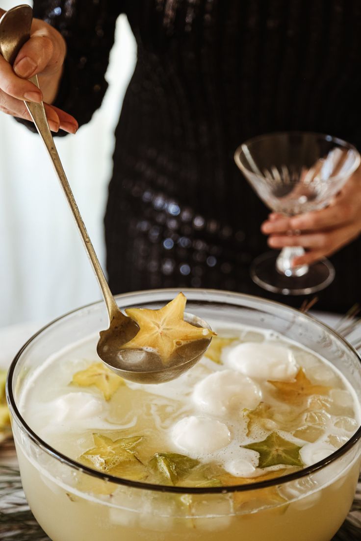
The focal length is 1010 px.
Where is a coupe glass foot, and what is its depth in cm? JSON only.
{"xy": [291, 282], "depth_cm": 92.6}
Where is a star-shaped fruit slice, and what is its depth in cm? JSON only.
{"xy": [164, 329], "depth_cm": 63.3}
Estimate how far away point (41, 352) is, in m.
0.658
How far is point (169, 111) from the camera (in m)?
0.916
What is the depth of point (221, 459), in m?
0.587
